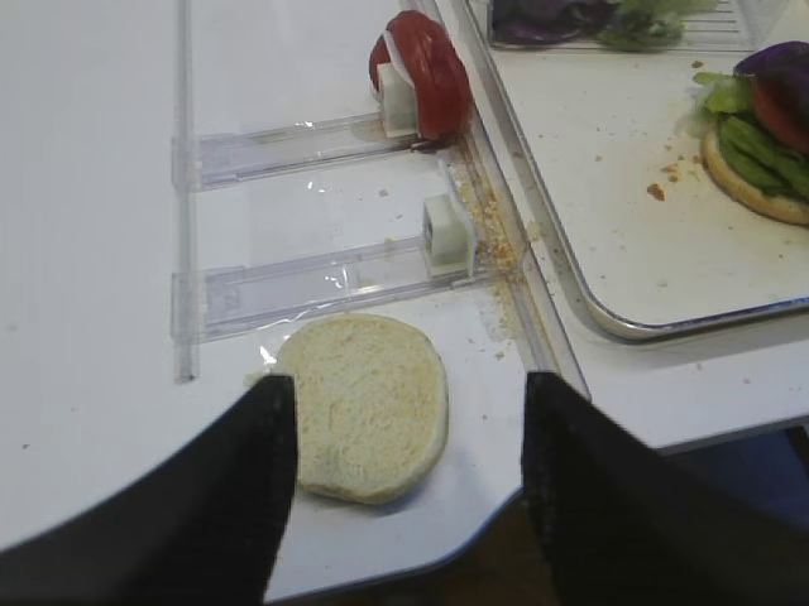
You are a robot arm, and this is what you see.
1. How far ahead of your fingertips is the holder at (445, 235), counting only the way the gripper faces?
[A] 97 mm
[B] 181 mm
[B] 181 mm
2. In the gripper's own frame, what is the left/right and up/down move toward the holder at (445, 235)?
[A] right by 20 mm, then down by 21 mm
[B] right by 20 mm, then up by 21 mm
[A] right by 20 mm, then down by 21 mm
